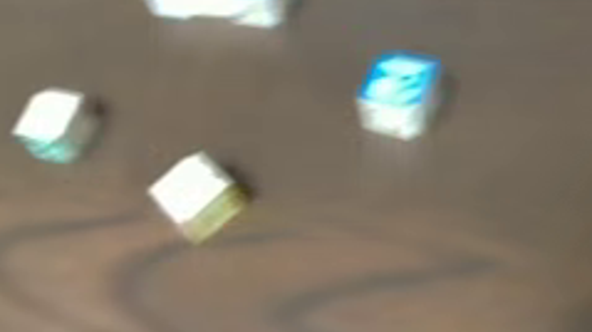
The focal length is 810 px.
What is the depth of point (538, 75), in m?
0.439
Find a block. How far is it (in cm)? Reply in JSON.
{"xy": [199, 194], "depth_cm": 43.2}
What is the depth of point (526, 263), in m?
0.393
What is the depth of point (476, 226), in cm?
40.9
